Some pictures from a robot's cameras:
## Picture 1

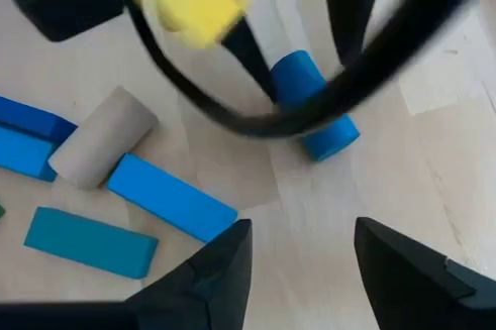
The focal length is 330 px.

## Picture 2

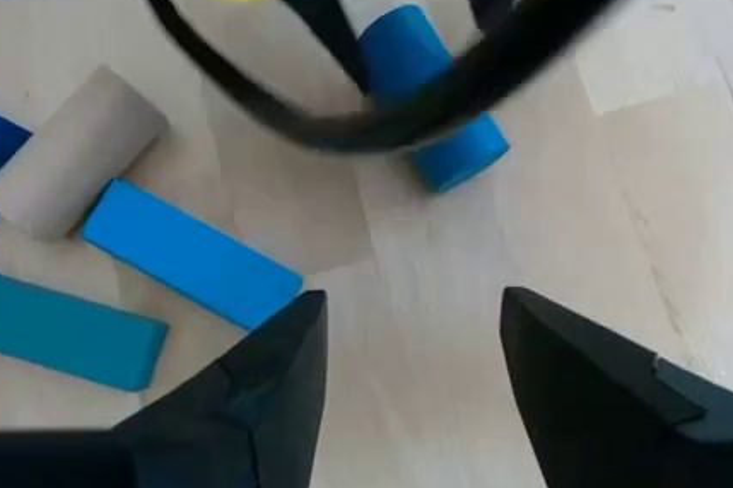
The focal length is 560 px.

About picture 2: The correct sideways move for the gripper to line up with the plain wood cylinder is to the left.
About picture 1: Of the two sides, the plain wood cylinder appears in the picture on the left.
